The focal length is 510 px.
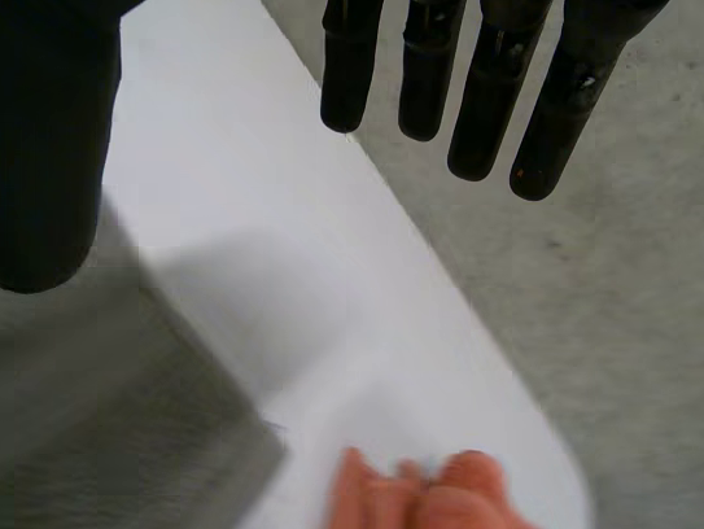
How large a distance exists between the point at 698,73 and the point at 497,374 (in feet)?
1.051

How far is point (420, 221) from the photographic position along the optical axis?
568 mm

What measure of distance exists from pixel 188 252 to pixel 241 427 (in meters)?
0.096

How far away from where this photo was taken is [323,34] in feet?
1.861

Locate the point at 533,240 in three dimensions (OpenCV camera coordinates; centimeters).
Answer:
(18.4, -2.4, 52.3)

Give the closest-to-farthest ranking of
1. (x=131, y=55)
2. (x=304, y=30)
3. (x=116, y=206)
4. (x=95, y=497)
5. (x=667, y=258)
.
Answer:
(x=95, y=497)
(x=116, y=206)
(x=131, y=55)
(x=667, y=258)
(x=304, y=30)

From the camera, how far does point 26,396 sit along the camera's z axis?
6.84 inches

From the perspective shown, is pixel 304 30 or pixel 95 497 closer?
pixel 95 497

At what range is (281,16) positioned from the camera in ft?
1.908

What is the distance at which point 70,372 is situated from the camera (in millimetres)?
190

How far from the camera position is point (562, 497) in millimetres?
473

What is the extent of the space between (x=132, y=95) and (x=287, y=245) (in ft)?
0.437

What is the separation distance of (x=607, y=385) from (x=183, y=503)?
0.464 meters

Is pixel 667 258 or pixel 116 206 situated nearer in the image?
pixel 116 206

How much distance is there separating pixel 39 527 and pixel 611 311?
1.638 feet

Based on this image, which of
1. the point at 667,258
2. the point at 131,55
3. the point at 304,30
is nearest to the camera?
the point at 131,55

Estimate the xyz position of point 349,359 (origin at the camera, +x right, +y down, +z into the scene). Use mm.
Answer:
(-2, 62, 331)

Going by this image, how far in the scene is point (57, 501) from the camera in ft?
0.539

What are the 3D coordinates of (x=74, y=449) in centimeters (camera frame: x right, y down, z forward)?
(-9.8, 6.5, 17.6)

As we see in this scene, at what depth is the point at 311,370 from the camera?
0.297 meters

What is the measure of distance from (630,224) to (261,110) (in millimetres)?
355

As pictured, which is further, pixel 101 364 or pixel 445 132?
pixel 445 132

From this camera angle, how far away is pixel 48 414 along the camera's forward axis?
17.6 centimetres
